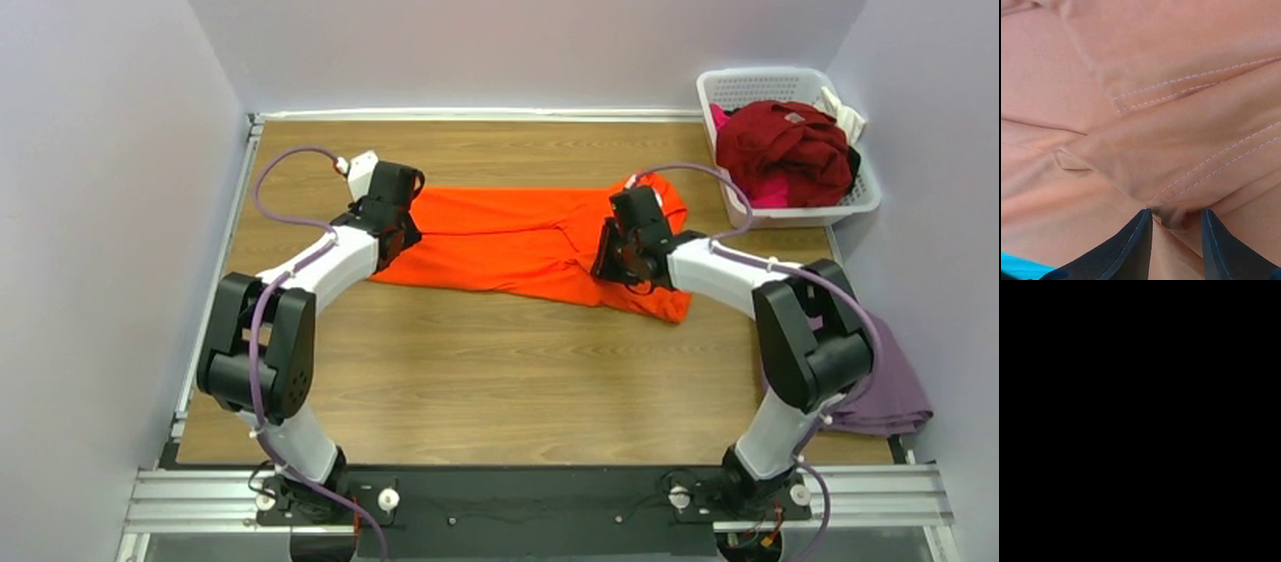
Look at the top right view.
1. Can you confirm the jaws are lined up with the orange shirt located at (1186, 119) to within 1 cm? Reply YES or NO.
NO
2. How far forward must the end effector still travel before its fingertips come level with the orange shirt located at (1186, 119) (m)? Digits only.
0.034
